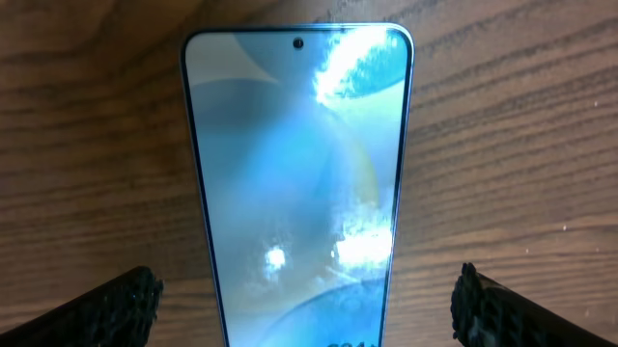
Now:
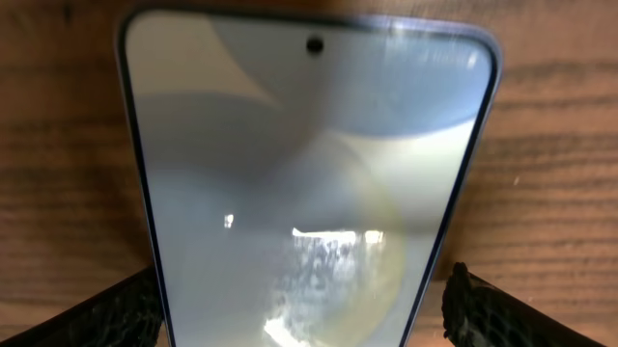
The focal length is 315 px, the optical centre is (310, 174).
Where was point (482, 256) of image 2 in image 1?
[581, 165]
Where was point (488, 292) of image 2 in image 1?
on the gripper
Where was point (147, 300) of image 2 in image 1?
on the gripper
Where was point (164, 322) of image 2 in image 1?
on the gripper
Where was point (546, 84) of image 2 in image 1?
[603, 34]
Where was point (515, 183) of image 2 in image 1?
[594, 105]
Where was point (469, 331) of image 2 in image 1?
on the gripper
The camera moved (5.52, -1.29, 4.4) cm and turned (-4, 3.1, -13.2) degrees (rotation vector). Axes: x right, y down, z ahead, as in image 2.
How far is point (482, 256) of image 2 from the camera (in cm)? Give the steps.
Match in image 1: (581, 165)
Lens distortion: small
Corrected for the turn = (581, 165) rotated by (4, -3.1, 13.2) degrees = (550, 202)
Disparity in x = 550 - 482 = 68 px
Pixels from centre = 550 - 310 = 240 px
Depth = (focal length * move right - pixels from centre * move ahead) / disparity = (315 * 5.52 - 240 * 4.4) / 68 = (1738.8 - 1056) / 68 = 682.8 / 68 = 10.0 cm
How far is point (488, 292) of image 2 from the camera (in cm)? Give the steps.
Match in image 1: it moves with the camera, so can't triangulate
Depth: about 7.8 cm
